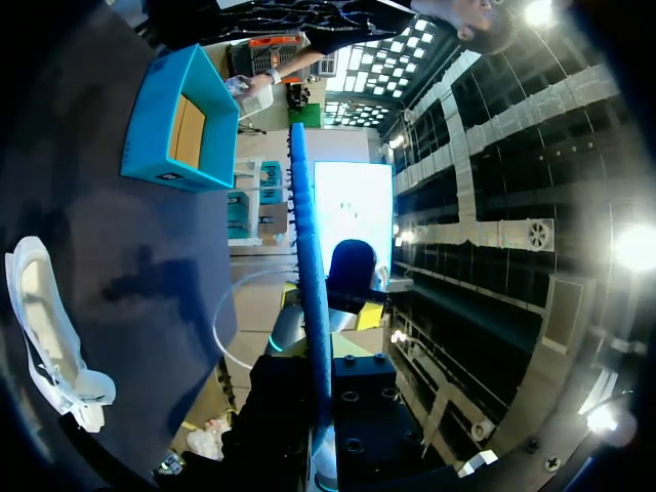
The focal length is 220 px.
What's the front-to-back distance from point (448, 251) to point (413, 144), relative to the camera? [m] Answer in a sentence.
The range offset of point (413, 144) beyond point (448, 251) is 0.90 metres.

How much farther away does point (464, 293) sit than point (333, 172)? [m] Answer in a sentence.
The camera's distance to point (464, 293) is greater than its distance to point (333, 172) by 2.77 metres.

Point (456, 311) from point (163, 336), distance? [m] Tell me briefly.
Straight-line distance, point (456, 311) to point (163, 336): 5.33 metres.

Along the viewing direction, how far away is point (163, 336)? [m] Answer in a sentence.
The camera is separated from point (163, 336) by 0.41 metres.

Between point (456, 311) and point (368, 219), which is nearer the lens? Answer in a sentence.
Between point (456, 311) and point (368, 219), the nearer to the camera turns out to be point (368, 219).

